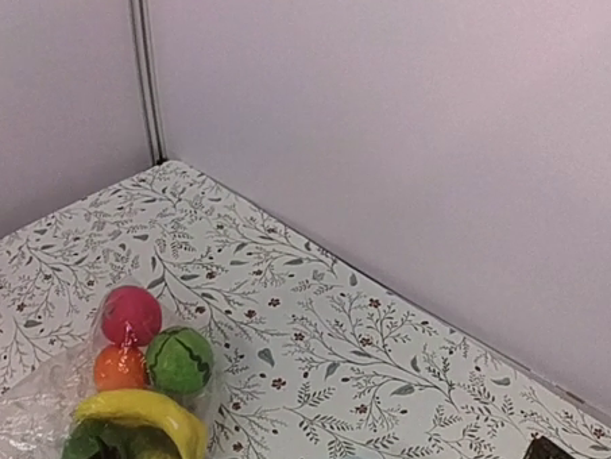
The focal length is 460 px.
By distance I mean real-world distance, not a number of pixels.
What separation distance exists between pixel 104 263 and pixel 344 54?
508 mm

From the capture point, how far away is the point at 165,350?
47.8cm

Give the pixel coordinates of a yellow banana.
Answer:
[142,420]

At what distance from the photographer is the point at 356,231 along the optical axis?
27.66 inches

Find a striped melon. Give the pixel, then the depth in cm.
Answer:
(178, 359), 47.5 cm

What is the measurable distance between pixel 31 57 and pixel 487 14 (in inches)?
31.18

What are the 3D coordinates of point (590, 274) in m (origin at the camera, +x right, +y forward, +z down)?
(0.324, 0.453, 0.051)

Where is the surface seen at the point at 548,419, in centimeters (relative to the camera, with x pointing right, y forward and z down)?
(30.5, 48.9, 23.8)

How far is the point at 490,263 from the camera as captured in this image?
0.551 meters

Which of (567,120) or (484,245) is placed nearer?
(567,120)

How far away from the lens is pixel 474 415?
19.83 inches

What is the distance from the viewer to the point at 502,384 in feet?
1.768

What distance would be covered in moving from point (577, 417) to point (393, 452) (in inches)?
9.95

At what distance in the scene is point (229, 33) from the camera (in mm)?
712

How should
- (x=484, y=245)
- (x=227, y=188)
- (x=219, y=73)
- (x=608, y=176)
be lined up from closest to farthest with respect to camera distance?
(x=608, y=176)
(x=484, y=245)
(x=219, y=73)
(x=227, y=188)

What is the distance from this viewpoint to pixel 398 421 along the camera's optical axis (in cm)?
50.2

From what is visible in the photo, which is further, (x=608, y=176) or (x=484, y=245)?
(x=484, y=245)

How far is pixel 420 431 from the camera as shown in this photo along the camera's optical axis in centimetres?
49.1

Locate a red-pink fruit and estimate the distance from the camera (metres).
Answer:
[130, 316], 0.497 metres

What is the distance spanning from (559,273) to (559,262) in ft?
0.048
